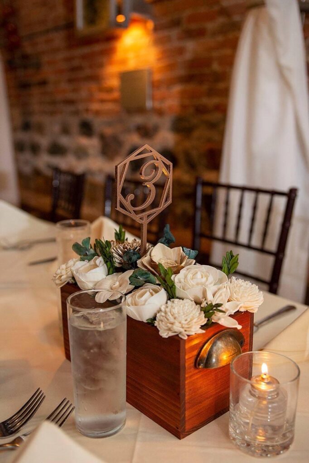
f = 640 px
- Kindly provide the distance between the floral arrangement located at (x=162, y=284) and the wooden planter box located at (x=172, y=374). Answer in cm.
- 11.0 cm
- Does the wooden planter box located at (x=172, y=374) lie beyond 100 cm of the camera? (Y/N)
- N
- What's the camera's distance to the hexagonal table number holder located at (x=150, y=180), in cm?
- 86.5 cm
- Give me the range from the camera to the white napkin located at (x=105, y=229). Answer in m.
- 1.360 m
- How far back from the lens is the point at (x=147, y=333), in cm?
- 77.3 cm
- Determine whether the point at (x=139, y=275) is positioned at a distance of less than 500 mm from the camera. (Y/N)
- N
